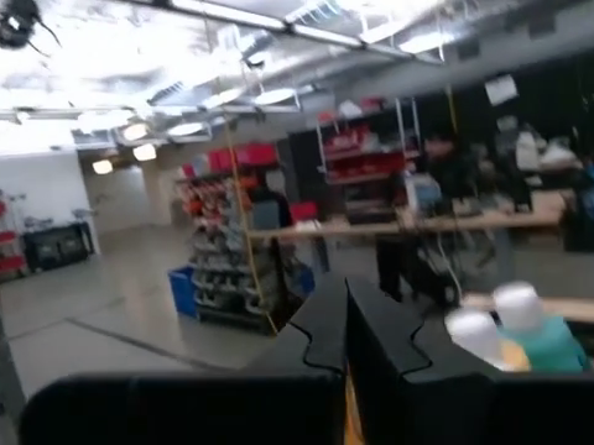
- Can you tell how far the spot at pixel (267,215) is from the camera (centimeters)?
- I'd estimate 261 cm.
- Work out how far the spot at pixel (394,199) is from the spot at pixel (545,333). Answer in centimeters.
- About 247 cm apart.
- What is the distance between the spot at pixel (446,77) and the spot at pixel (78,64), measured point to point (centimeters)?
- ~396 cm
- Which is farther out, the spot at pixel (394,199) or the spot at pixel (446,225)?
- It would be the spot at pixel (394,199).
